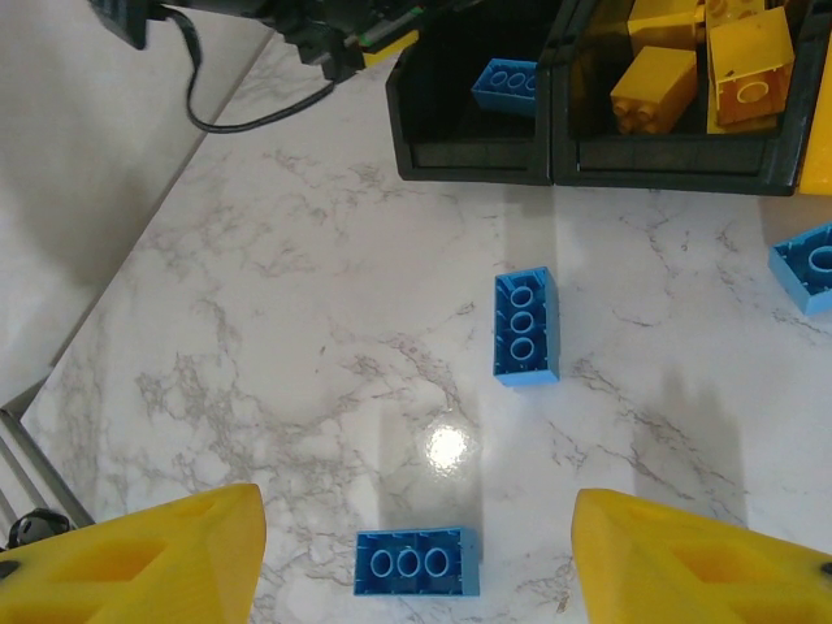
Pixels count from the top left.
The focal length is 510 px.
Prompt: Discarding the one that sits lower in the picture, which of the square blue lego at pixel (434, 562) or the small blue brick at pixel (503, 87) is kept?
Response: the small blue brick

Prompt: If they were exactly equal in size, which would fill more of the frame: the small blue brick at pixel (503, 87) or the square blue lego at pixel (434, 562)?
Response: the square blue lego

